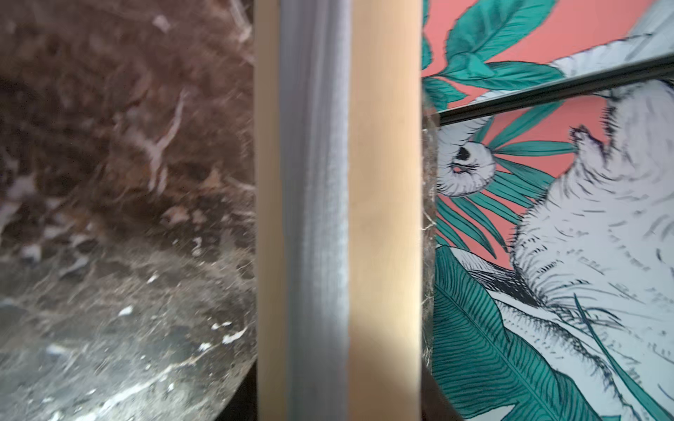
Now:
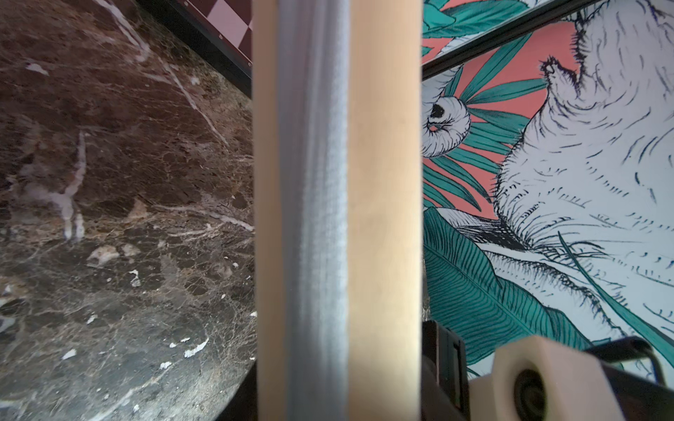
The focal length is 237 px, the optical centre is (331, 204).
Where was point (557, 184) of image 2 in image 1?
[578, 245]
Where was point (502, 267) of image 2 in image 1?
[512, 319]
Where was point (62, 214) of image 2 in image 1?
[151, 164]
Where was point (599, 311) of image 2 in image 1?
[611, 384]
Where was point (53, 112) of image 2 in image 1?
[165, 66]
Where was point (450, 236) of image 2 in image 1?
[461, 278]
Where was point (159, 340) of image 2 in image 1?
[205, 318]
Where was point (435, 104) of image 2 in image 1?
[462, 147]
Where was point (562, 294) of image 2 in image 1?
[572, 359]
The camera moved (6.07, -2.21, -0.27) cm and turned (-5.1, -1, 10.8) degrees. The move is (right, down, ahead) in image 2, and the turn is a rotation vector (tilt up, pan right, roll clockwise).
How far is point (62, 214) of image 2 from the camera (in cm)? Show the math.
Same point in image 1: (151, 164)
Lens distortion: small
Without the rotation = (151, 164) rotated by (5.1, 1, -10.8) degrees = (149, 177)
Parallax in x = 149 - 62 = 87 px
Pixels from centre = 149 - 331 = -182 px
Depth = (focal length * move right - pixels from centre * move ahead) / parallax = (237 * 6.07 - (-182) * (-0.27)) / 87 = (1438.59 - 49.14) / 87 = 1389.45 / 87 = 16.0 cm
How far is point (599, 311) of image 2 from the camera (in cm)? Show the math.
Same point in image 1: (611, 384)
Lens distortion: small, but non-square pixels can throw off triangulation
Depth by eye: about 46.9 cm
